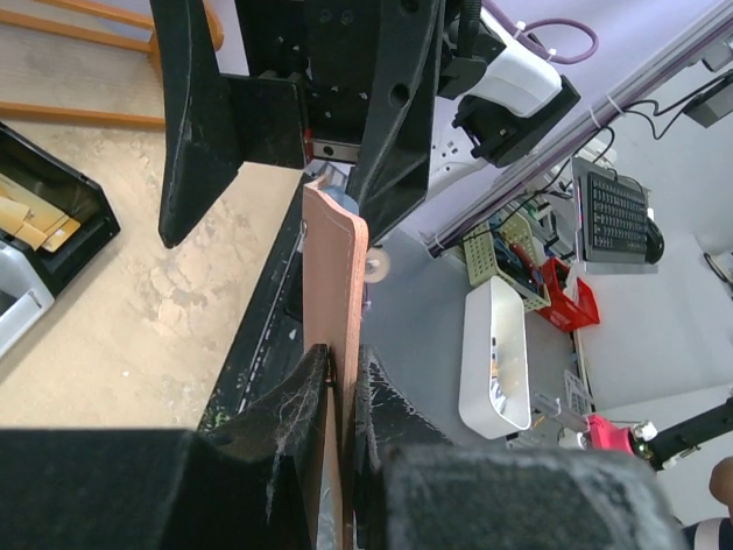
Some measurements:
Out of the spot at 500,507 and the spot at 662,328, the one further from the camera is the spot at 662,328.
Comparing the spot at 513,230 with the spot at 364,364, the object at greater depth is the spot at 513,230.
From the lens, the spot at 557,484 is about 3 centimeters away.
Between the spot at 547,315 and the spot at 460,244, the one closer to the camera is the spot at 460,244.
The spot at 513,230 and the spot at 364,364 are 119 centimeters apart.
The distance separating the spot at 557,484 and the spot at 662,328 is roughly 326 centimeters.
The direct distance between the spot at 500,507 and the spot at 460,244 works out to 112 centimeters.
